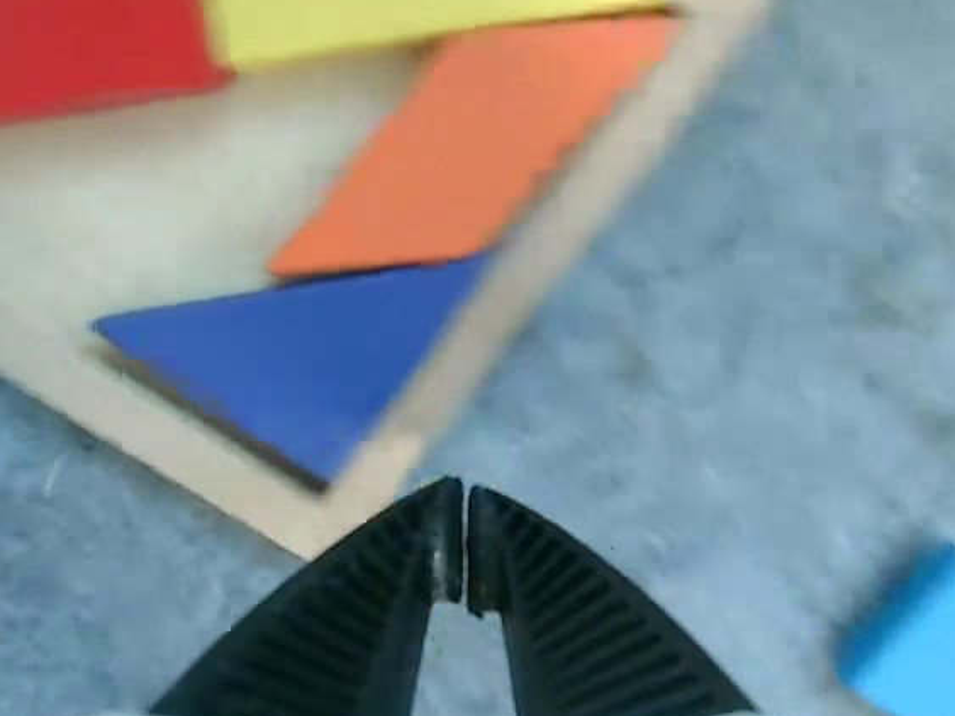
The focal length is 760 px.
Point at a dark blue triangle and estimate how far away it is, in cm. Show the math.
Position in the image: (301, 352)
Edge pixels: (292, 280), (330, 479)
Span in the image = √((330 − 292)² + (479 − 280)²) = 203 px
Actual span ≈ 3.5 cm
Depth = focal length × actual span / span in the image = 760 × 3.5 / 203 = 13.1 cm
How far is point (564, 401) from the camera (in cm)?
14.1
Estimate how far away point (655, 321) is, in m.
0.138
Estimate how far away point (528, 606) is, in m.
0.099
